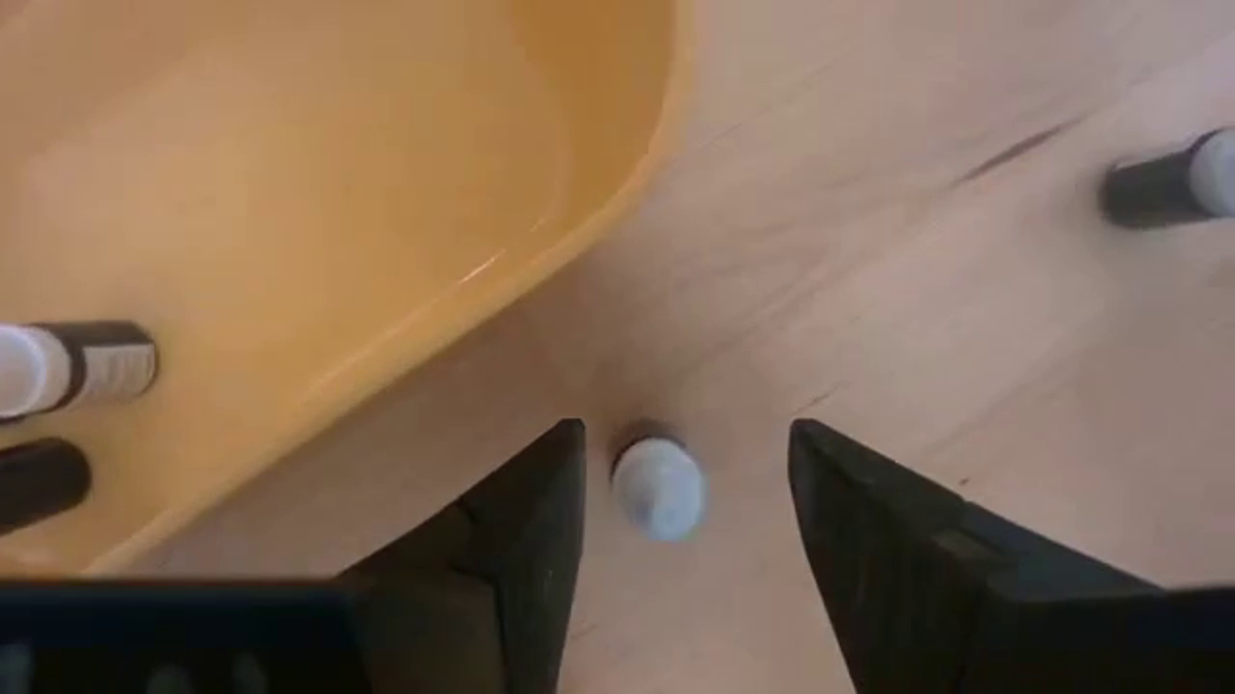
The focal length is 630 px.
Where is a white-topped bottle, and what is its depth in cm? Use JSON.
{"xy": [74, 365], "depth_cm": 12.3}
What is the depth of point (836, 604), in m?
0.085
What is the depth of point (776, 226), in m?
0.149
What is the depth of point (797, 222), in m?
0.149
